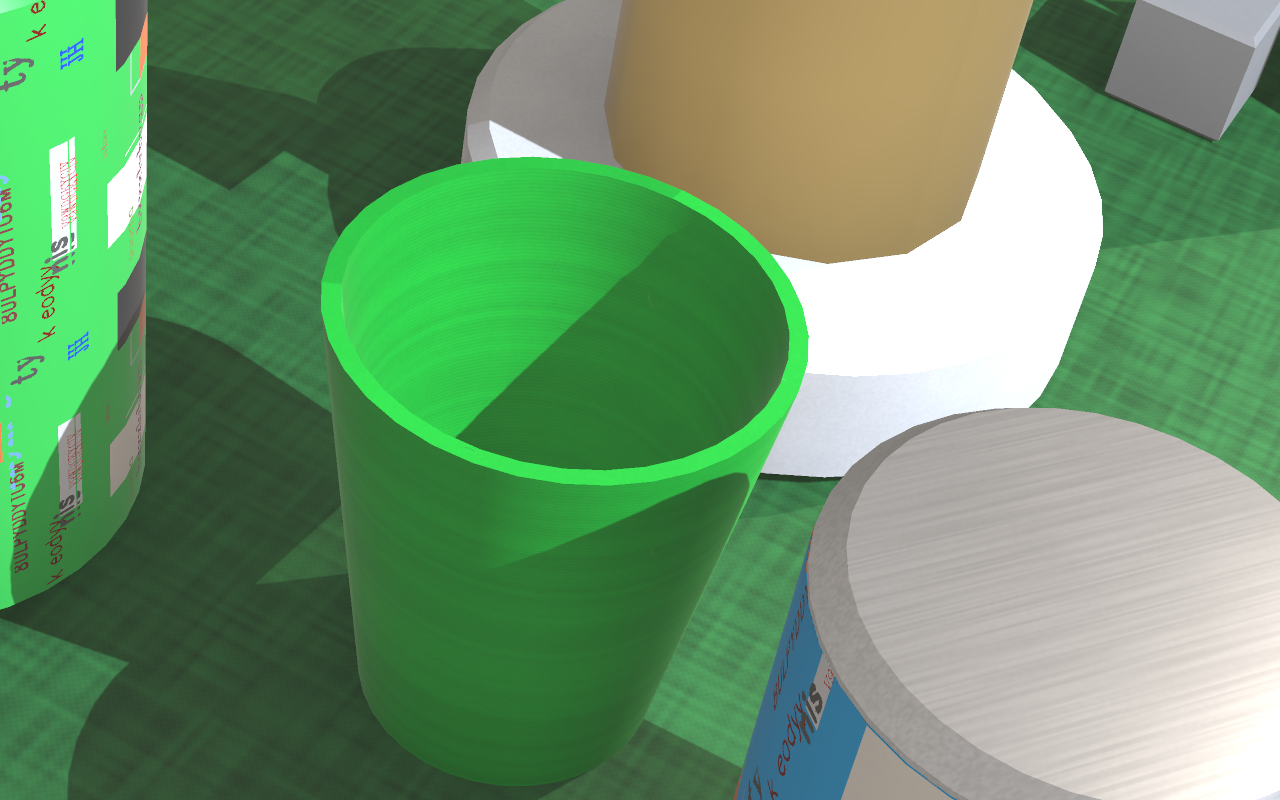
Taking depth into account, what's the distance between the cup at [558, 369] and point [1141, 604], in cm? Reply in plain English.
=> Looks like 13.8 cm.
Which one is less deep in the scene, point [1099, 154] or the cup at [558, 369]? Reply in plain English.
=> It looks like the cup at [558, 369] is nearer.
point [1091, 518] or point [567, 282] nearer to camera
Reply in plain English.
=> Point [1091, 518] is the nearer one.
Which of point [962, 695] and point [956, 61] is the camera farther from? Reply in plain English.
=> I think point [956, 61].
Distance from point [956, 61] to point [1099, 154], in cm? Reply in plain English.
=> I get 13.8 cm.
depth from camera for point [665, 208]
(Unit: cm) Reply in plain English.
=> 37.2 cm from the camera.
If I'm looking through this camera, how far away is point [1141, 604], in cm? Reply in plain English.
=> 28.4 cm, roughly.
